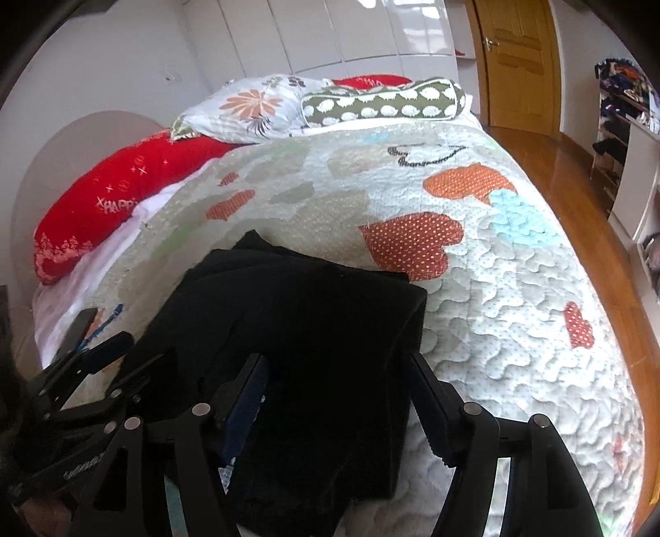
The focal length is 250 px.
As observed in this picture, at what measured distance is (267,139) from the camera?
58.3 centimetres

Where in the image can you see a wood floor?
(578, 177)

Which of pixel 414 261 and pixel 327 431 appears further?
pixel 414 261

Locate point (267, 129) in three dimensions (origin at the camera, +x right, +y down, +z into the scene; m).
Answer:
(-0.172, -0.439, 0.567)

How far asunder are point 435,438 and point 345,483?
0.182 feet

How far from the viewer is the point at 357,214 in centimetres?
25.5

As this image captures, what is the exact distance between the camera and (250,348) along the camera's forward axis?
135 millimetres

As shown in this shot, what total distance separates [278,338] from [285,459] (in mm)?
64

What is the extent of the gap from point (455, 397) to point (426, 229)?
17.0cm

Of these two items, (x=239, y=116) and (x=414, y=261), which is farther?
(x=239, y=116)

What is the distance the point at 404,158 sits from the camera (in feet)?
1.041

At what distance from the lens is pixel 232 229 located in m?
0.310

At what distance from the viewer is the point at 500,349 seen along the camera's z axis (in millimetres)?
134

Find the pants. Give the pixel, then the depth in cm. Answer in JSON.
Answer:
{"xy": [313, 322], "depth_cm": 13.4}

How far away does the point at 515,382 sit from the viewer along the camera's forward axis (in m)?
0.117

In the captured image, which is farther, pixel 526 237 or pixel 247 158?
pixel 247 158

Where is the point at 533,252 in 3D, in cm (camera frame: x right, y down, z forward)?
(18.0, -3.6, 17.1)

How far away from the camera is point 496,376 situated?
124mm

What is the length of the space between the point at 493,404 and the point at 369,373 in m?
0.079
